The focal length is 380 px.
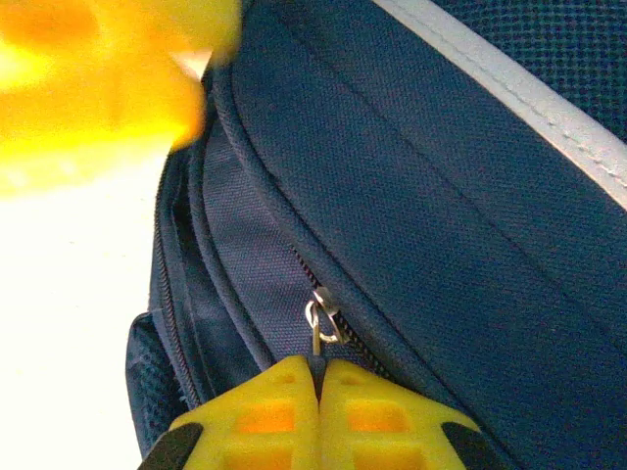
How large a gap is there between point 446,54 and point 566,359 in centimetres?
7.8

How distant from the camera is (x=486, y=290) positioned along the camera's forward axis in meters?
0.084

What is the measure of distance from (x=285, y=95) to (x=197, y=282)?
0.218 ft

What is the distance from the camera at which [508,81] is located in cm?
9.4

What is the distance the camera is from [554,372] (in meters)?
0.079

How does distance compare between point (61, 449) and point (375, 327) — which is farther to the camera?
point (61, 449)

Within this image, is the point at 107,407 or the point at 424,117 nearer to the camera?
the point at 424,117

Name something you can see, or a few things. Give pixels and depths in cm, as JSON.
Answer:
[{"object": "backpack", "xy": [442, 195], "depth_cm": 9.2}]

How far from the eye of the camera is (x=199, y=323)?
128 mm

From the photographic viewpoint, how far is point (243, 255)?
11.3 cm

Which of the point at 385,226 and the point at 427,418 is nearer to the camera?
the point at 427,418

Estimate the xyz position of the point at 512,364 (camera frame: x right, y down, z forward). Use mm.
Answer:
(42, 26, 80)

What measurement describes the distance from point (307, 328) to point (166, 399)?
0.222 ft

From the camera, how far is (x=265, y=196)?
0.098 metres

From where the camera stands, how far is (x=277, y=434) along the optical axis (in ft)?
0.197

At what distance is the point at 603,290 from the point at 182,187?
11.9 cm

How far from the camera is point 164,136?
9.4 centimetres

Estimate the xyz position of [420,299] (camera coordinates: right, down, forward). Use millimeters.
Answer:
(23, 13, 85)
